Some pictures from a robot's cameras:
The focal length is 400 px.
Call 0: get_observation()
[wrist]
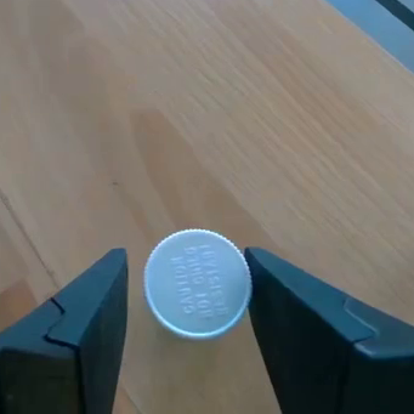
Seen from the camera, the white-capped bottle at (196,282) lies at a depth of 9.7 centimeters.
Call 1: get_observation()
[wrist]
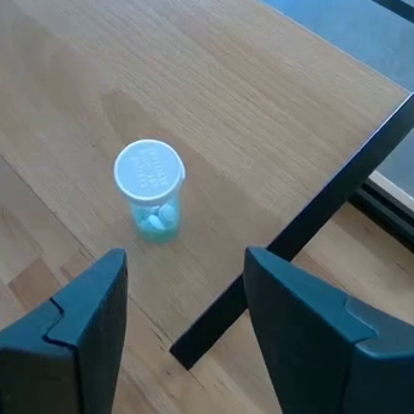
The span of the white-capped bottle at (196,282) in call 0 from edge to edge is 2.6 centimeters.
